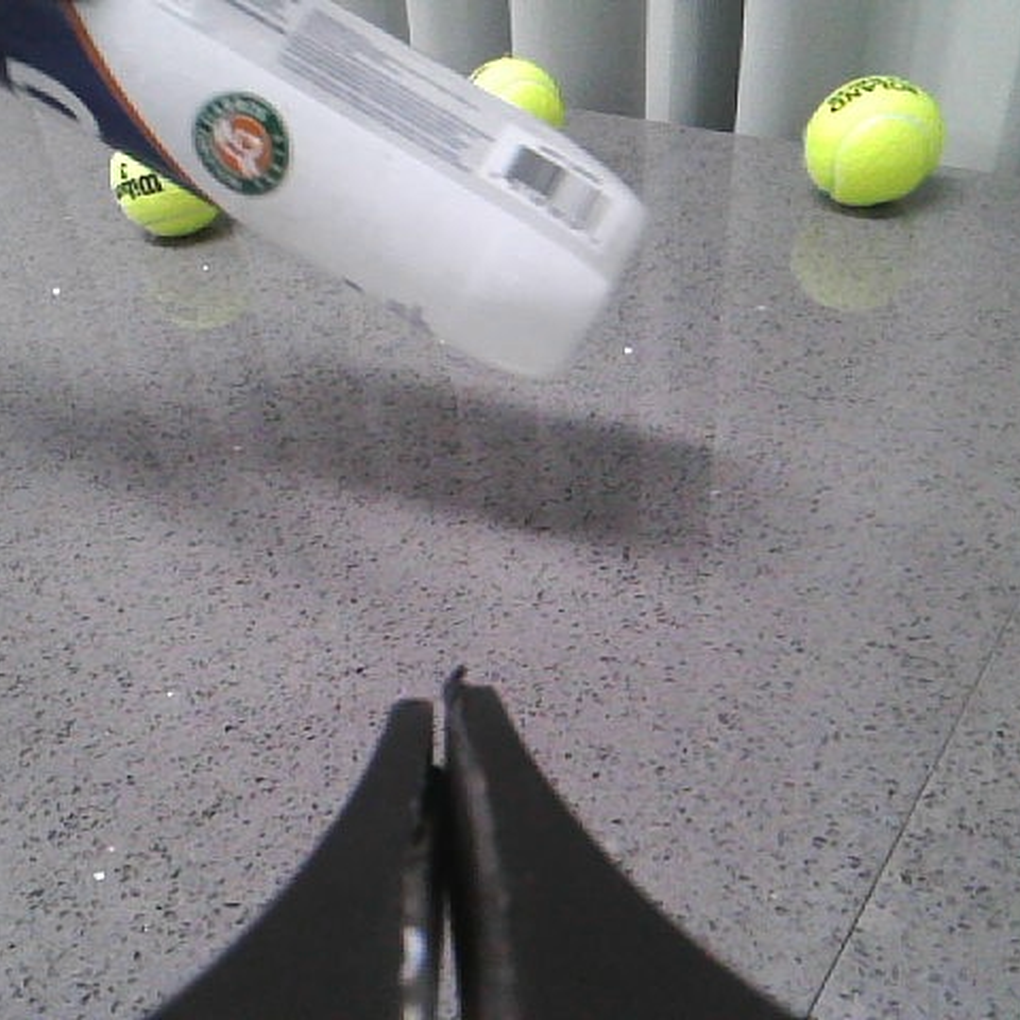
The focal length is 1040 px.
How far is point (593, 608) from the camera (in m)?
0.344
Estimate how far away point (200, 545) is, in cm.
39.5
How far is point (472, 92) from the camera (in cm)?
29.5
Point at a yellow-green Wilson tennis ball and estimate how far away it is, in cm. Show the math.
Position in the image: (515, 79)
Edges: (485, 63), (565, 106)
Span in the image = sqrt((565 - 485)**2 + (106 - 63)**2) = 91 px
Actual span ~ 5.2 cm
Depth = focal length * actual span / span in the image = 1040 * 5.2 / 91 = 59.4 cm
